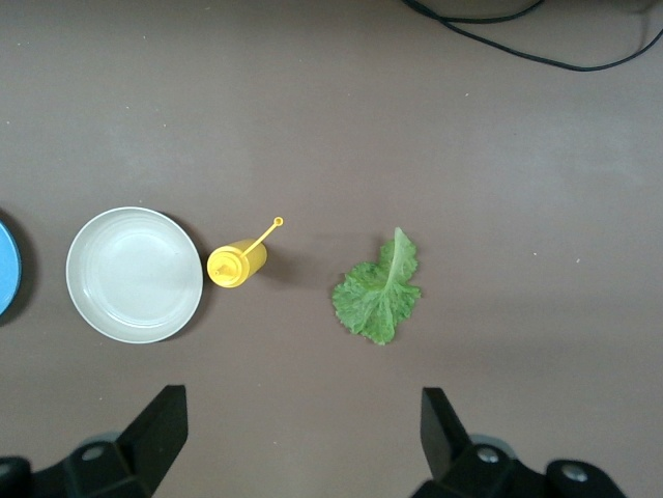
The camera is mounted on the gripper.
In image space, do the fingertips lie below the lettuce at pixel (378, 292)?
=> Yes.
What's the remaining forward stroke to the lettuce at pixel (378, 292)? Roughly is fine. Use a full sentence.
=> Only counting the approach direction, the lettuce at pixel (378, 292) is forward of the fingertip plane by 16 in.
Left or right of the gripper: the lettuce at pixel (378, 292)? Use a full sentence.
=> For alignment with the lettuce at pixel (378, 292), the direction of travel is right.
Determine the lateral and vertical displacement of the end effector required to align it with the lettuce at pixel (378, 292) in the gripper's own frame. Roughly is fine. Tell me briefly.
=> Go 3 in to the right and 2 in down.
